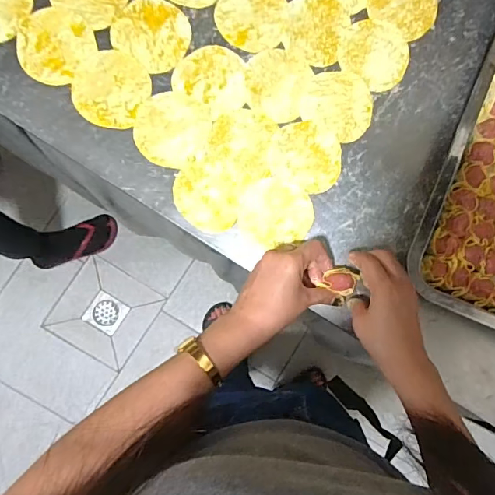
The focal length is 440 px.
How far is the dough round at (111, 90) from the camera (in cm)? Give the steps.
Edge pixels: (70, 90), (151, 90)
Actual size ~ 9.0 cm
Apparent size = 151 - 70 = 81 px
Distance from the camera = focal length * actual size / apparent size = 440 * 9.0 / 81 = 48.9 cm
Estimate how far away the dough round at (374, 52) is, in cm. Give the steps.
Edge pixels: (374, 20), (374, 94)
Actual size ~ 8.7 cm
Apparent size = 94 - 20 = 74 px
Distance from the camera = focal length * actual size / apparent size = 440 * 8.7 / 74 = 51.7 cm
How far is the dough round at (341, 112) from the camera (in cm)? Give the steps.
Edge pixels: (340, 71), (340, 143)
Actual size ~ 8.5 cm
Apparent size = 143 - 71 = 72 px
Distance from the camera = focal length * actual size / apparent size = 440 * 8.5 / 72 = 51.9 cm
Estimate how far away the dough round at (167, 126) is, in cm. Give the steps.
Edge pixels: (187, 96), (153, 164)
Actual size ~ 8.5 cm
Apparent size = sqrt((187 - 153)**2 + (164 - 96)**2) = 76 px
Distance from the camera = focal length * actual size / apparent size = 440 * 8.5 / 76 = 49.2 cm
